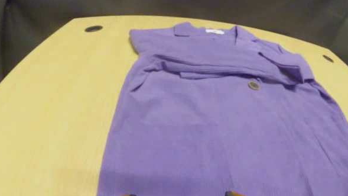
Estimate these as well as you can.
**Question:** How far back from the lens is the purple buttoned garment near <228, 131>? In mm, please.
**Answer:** Roughly 254 millimetres from the viewpoint.

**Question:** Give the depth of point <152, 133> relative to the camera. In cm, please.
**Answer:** I'd estimate 24.5 centimetres.

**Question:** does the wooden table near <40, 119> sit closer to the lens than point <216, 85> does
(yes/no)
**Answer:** yes

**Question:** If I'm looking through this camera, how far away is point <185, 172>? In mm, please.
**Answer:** Close to 203 millimetres.

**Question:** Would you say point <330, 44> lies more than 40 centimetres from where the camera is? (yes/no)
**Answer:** yes

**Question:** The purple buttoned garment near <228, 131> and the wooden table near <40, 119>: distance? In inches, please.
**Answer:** It's about 11.6 inches.

